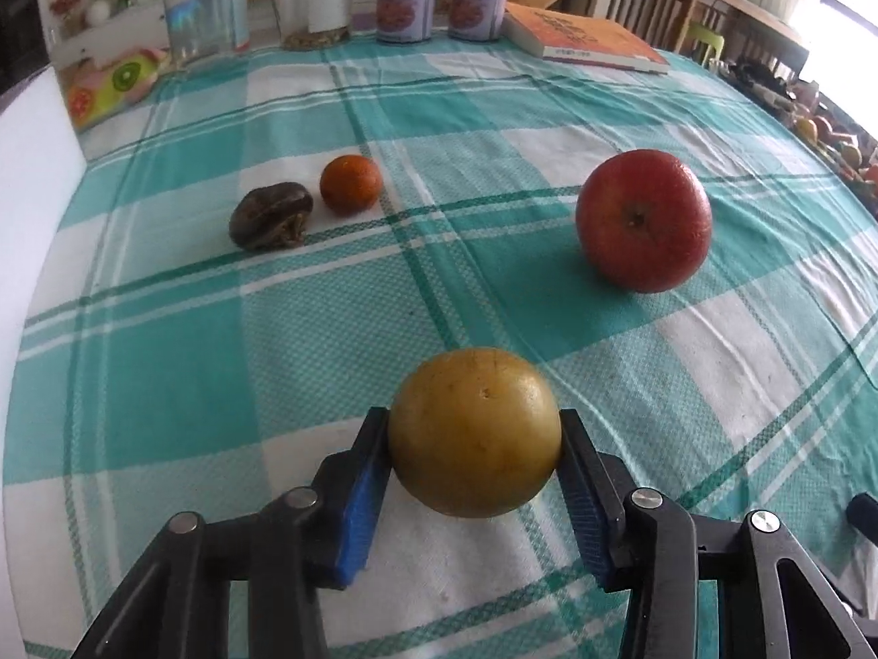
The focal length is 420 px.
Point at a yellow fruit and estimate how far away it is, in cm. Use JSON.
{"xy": [474, 432], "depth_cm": 8.8}
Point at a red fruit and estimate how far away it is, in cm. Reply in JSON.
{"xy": [642, 205], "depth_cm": 16.0}
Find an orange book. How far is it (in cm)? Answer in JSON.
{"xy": [548, 35], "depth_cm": 38.9}
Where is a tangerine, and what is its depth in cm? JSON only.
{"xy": [350, 183], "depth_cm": 18.8}
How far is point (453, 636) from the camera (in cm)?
9.9
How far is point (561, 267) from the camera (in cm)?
19.6
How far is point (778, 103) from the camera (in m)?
0.597
